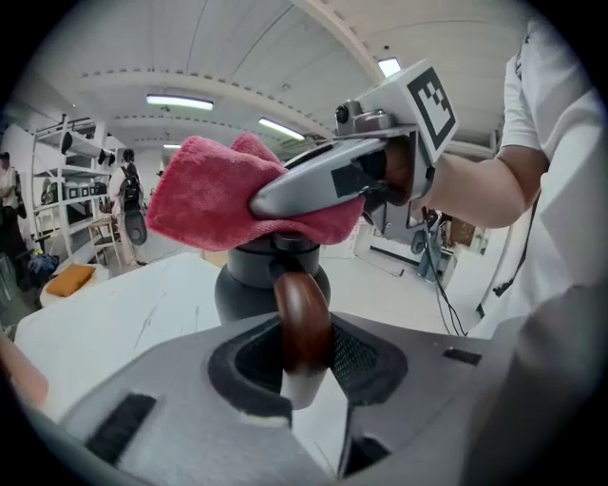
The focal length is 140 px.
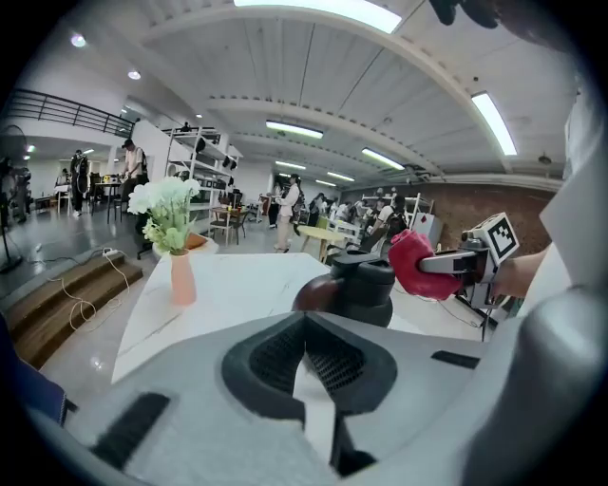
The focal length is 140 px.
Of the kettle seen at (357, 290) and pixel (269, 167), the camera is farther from pixel (269, 167).
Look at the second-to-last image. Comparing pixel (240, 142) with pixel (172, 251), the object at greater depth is pixel (172, 251).
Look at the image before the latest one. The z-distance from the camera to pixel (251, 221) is 118 mm.
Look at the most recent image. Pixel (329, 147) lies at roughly 3975 mm from the camera.
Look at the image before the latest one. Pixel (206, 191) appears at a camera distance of 93 mm.
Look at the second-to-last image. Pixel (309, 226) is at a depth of 125 mm.
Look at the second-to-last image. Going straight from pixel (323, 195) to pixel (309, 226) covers 31 mm.
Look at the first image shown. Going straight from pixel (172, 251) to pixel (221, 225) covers 2842 mm.
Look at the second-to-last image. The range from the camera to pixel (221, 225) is 109 mm.
